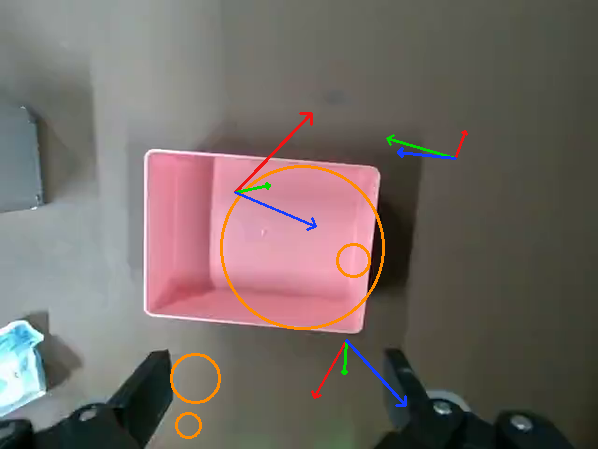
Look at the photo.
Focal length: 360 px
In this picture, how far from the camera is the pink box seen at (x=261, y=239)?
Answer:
About 0.604 meters
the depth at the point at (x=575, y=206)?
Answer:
About 0.588 meters
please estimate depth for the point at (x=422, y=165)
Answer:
About 0.583 meters
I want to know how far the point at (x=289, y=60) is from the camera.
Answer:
About 0.560 meters
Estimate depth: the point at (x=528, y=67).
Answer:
About 0.554 meters
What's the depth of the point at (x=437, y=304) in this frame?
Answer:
About 0.622 meters
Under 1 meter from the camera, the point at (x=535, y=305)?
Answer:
Yep
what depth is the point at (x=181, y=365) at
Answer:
About 0.654 meters
